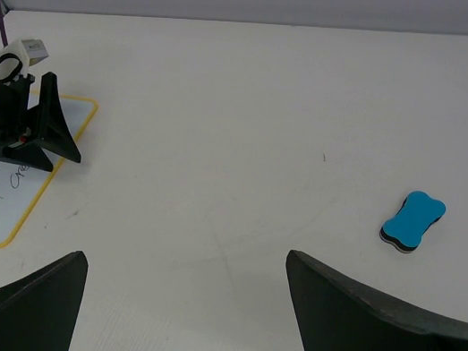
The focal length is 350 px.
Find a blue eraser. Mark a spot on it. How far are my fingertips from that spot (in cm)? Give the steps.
Where the fingertips would meet: at (184, 261), depth: about 14.9 cm
Blue eraser: at (421, 210), depth: about 38.7 cm
Forward = object depth - fingertip depth = 38.7 - 14.9 = 23.8 cm
Right of the fingertips: about 26.2 cm
Down from the fingertips: about -2.7 cm
Total distance = sqrt(forward^2 + right^2 + down^2) = sqrt(23.8^2 + 26.2^2 + (-2.7)^2) = 35.5 cm
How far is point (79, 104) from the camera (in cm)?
61.7
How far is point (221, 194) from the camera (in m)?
0.467
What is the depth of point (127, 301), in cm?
41.7
